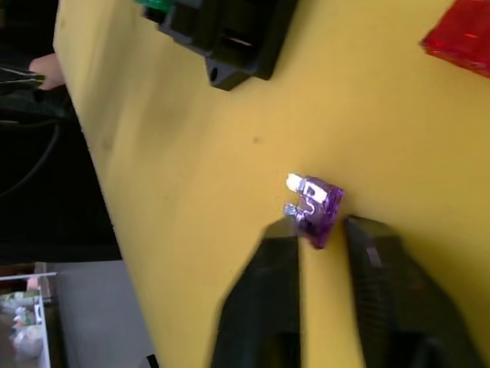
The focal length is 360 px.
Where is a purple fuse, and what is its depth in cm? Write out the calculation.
Location: (316, 206)
Edges: (302, 232), (317, 179)
Span in pixels = sqrt((317 - 302)^2 + (232 - 179)^2) = 55 px
Actual span: about 1.6 cm
Depth = focal length * actual span / span in pixels = 360 * 1.6 / 55 = 10.5 cm
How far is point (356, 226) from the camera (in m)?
0.089
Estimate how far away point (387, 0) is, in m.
0.093
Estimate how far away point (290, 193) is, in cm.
11.6
